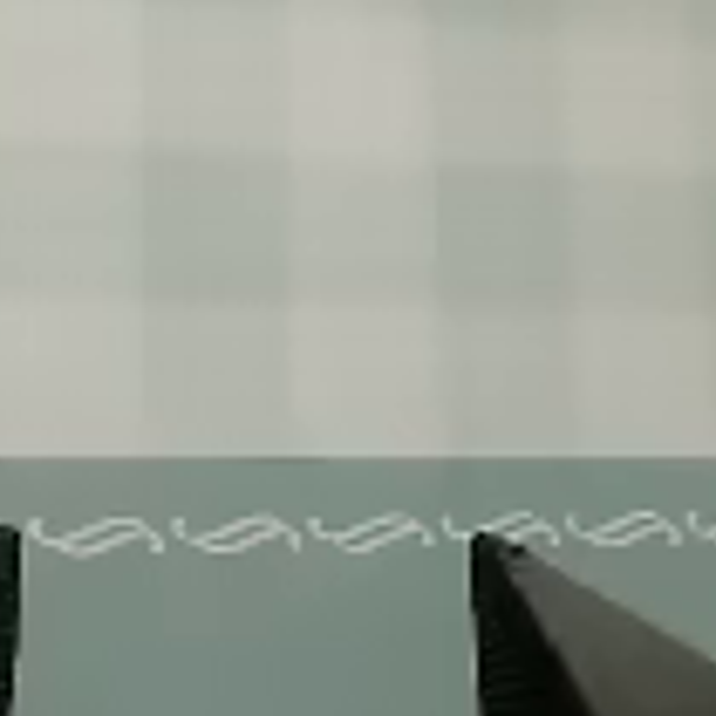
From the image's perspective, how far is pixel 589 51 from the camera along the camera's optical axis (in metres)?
0.451

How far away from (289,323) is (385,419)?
1.35 inches

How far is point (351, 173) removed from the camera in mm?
423

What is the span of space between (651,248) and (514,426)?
2.54 inches

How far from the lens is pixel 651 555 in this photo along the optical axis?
0.434 m

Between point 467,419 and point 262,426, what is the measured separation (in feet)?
0.179

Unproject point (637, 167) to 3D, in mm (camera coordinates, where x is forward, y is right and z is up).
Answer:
(450, 76, 52)

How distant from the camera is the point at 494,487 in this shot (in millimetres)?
423

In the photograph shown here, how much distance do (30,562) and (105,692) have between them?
0.035 meters

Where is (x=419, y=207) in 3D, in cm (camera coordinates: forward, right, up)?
(42.8, 1.6, 3.9)

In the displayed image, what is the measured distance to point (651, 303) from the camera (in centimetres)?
44.5

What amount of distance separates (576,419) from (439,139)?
82mm

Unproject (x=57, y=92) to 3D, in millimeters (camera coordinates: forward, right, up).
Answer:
(401, -74, 66)

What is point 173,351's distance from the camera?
0.401 metres

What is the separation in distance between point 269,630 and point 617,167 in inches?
6.21

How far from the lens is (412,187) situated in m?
0.428

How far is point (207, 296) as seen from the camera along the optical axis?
1.331 feet

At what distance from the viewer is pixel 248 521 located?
0.400 m
